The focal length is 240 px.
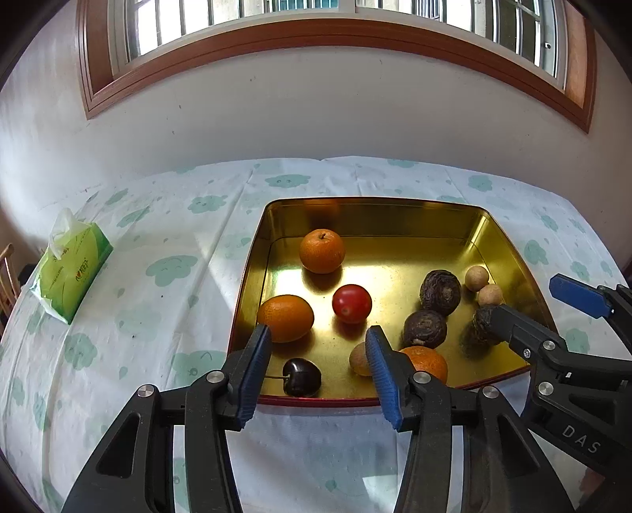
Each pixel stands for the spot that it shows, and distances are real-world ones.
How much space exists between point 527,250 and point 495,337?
191 mm

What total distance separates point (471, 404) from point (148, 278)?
0.965ft

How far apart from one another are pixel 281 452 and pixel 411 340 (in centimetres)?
12.0

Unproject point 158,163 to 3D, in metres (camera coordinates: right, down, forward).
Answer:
(-0.444, -0.289, 0.528)

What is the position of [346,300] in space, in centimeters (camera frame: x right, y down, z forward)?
(2.0, 2.4, 17.3)

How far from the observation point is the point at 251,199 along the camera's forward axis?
1.041 ft

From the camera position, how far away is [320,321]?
0.627 ft

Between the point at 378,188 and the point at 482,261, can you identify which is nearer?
the point at 482,261

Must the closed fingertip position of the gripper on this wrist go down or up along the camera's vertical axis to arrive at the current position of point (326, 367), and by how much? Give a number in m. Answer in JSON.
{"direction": "down", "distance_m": 0.037}

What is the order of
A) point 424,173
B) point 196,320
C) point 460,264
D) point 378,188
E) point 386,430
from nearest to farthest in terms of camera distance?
point 386,430 < point 196,320 < point 460,264 < point 378,188 < point 424,173

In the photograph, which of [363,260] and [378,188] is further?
[378,188]

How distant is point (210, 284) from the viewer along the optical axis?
218 mm

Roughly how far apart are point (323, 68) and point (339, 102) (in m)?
0.09

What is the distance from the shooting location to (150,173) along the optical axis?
0.55 metres

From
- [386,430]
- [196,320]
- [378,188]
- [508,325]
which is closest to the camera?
[508,325]

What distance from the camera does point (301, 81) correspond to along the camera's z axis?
39.5 cm

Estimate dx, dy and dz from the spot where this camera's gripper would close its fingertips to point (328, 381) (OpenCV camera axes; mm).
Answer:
(7, 45, 27)

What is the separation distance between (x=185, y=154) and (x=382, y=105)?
494 millimetres

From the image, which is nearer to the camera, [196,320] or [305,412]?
[305,412]

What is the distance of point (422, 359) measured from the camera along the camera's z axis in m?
0.13

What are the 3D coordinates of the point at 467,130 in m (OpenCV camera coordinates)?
(0.352, -0.323, 0.426)

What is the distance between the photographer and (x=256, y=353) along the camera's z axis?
9.1 centimetres

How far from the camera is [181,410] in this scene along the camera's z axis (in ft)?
0.20

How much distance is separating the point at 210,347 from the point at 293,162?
1.065 ft

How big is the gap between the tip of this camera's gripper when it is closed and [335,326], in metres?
0.06

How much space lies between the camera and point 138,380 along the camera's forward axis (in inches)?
5.80

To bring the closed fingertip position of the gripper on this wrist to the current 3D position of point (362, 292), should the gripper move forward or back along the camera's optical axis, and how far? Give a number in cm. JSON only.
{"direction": "forward", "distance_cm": 4.5}
